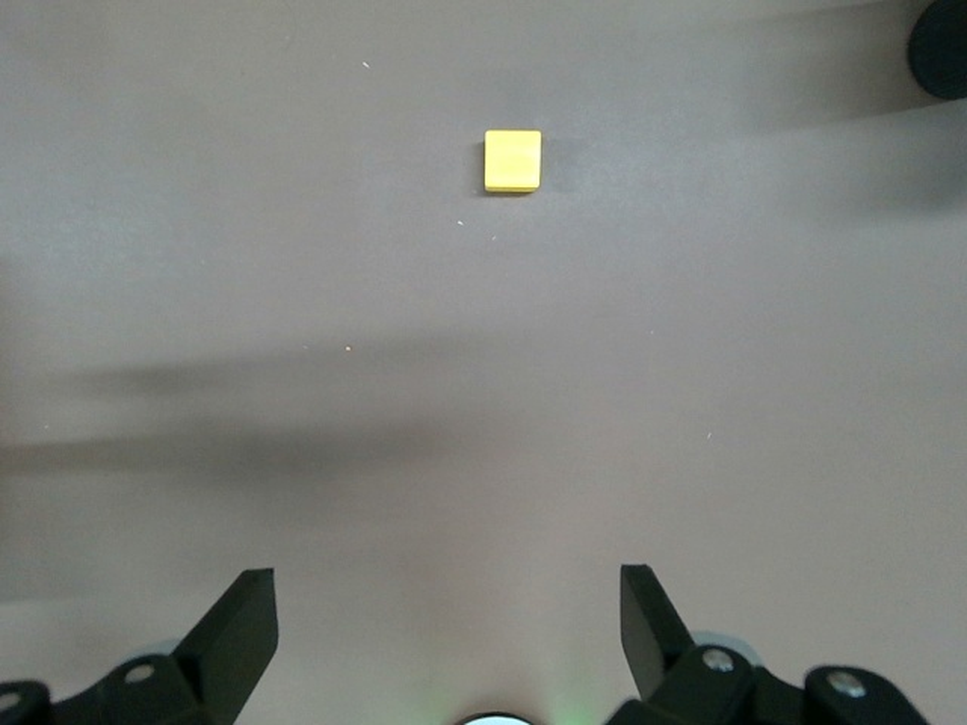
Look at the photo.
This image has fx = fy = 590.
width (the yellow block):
52mm
